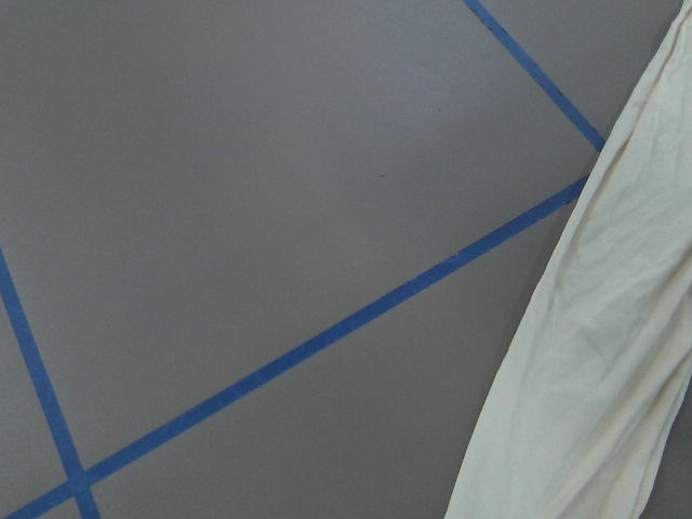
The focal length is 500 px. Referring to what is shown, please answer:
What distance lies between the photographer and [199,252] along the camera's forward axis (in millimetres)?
343

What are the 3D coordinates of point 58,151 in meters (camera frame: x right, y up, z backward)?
(-0.214, 0.082, -0.374)

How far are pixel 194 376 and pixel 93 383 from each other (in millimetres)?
64

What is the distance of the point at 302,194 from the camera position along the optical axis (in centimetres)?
35.3

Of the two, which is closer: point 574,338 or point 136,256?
point 574,338

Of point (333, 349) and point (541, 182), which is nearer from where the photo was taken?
point (333, 349)

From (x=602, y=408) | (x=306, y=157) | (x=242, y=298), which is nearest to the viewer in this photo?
(x=602, y=408)

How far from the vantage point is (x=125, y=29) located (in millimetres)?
408

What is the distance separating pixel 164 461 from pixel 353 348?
0.131 m

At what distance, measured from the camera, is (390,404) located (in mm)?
305

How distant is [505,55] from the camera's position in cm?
38.3

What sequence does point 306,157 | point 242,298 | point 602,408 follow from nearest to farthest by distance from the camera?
point 602,408
point 242,298
point 306,157

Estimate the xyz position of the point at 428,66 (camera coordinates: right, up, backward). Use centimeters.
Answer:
(6.3, 14.9, -38.3)

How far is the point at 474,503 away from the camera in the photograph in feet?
0.917

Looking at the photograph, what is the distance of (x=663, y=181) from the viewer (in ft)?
1.121

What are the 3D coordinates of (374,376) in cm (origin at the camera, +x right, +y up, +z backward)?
(1.8, -7.1, -31.1)

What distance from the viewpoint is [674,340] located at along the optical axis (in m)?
0.305

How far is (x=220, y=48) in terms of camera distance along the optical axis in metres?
0.398

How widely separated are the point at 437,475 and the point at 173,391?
16.8 centimetres

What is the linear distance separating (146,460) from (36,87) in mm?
300

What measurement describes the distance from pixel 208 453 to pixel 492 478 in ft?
0.546

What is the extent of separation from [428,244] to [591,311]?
0.110 metres
